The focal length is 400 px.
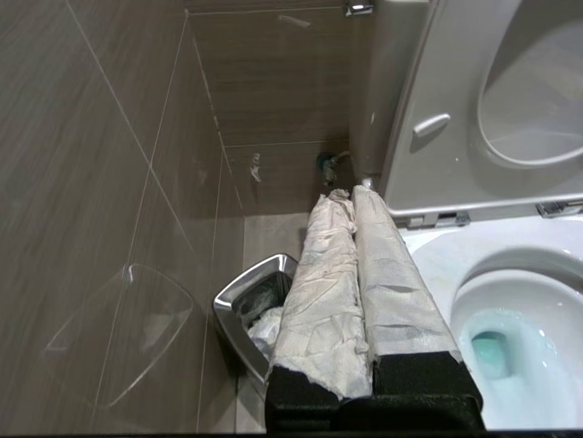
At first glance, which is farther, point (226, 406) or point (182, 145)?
point (226, 406)

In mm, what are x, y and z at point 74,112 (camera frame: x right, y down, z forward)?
(-175, -86, 328)

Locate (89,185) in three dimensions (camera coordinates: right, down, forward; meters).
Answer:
(-0.171, -0.028, 0.344)

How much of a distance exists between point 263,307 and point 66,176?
0.525 meters

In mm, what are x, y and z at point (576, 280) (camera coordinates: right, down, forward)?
(435, 94, 573)

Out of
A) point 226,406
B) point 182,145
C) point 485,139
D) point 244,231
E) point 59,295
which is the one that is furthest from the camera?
point 244,231

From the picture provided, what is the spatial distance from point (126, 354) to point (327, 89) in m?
0.604

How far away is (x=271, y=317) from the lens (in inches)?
30.55

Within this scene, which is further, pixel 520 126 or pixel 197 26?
pixel 197 26

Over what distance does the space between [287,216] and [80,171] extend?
814 mm

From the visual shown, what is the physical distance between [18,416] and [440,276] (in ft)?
1.592

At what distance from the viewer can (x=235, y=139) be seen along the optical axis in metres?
0.899

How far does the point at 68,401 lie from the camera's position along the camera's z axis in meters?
0.295

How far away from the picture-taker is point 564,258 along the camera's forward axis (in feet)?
1.846

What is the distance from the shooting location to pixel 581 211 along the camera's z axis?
59.4cm

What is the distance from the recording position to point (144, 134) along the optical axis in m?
0.469

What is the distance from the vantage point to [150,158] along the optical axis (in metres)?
0.485

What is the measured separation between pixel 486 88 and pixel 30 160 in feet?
1.541

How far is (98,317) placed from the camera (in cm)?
34.8

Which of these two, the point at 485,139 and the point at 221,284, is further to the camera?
the point at 221,284

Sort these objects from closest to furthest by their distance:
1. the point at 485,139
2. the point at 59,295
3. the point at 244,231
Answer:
the point at 59,295
the point at 485,139
the point at 244,231

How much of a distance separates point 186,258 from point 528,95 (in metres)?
0.515

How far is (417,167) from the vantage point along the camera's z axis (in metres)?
0.508
